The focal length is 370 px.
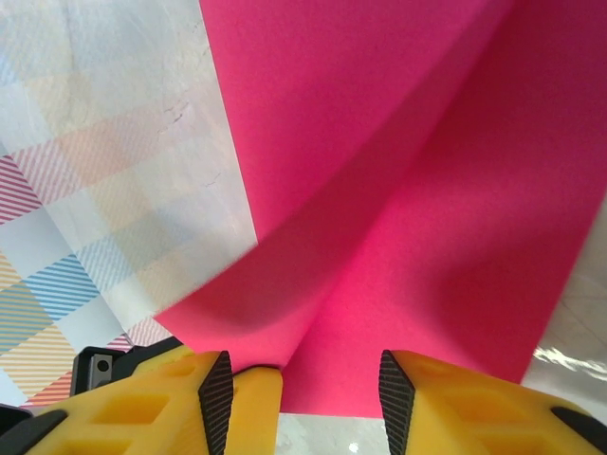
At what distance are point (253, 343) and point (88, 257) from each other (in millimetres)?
433

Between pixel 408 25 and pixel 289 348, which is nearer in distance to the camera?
pixel 408 25

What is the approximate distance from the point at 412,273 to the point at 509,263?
24 mm

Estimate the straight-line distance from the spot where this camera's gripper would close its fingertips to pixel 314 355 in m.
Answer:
0.050

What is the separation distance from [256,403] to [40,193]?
51.2 centimetres

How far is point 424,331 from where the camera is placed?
101 mm

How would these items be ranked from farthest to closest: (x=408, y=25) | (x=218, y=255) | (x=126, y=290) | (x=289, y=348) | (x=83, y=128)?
1. (x=126, y=290)
2. (x=83, y=128)
3. (x=218, y=255)
4. (x=289, y=348)
5. (x=408, y=25)

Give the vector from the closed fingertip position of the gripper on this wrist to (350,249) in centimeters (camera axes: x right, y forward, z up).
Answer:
(1.3, 1.3, 2.9)

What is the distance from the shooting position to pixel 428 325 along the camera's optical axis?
0.099m

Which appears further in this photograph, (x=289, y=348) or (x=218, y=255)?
(x=218, y=255)

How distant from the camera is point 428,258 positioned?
0.089m

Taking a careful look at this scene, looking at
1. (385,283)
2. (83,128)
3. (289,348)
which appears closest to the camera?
(385,283)

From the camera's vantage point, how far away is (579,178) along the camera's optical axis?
0.060m

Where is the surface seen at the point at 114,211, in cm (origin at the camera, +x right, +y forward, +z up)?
(-13.7, 27.4, 1.3)

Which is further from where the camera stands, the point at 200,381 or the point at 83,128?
the point at 83,128

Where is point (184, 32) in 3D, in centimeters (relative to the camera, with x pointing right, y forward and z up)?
(-3.4, 11.1, 5.9)

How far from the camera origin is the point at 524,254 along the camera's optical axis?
7.2 cm

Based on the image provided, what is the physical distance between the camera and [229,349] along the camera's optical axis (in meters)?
0.134

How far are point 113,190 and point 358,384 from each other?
0.662 ft

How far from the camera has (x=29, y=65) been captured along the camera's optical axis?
23.5cm

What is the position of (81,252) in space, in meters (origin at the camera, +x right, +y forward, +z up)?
(-0.300, 0.509, -0.033)

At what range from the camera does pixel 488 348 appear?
89 mm

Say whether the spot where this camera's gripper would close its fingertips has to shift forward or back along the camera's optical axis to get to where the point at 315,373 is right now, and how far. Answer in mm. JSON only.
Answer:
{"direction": "forward", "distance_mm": 53}

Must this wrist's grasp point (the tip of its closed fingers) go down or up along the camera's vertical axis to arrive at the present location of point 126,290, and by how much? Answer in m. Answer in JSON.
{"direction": "down", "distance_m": 0.034}

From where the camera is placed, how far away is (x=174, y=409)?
64mm

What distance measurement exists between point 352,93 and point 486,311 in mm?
58
